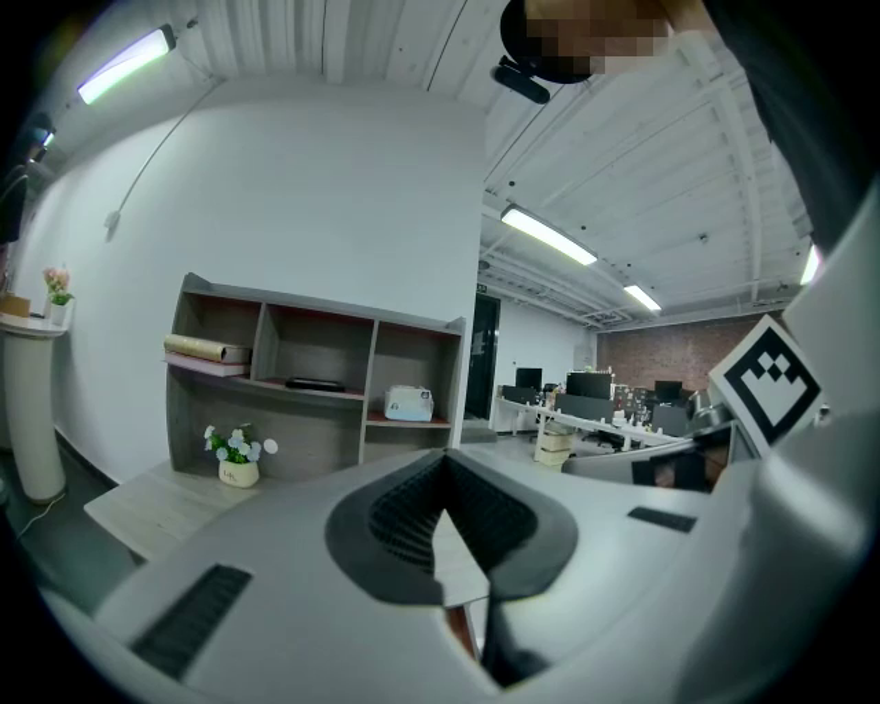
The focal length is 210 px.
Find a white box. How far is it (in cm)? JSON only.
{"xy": [411, 403], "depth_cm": 57.4}
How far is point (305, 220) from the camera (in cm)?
55.1
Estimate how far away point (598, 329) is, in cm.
460.0
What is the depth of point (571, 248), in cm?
169.7
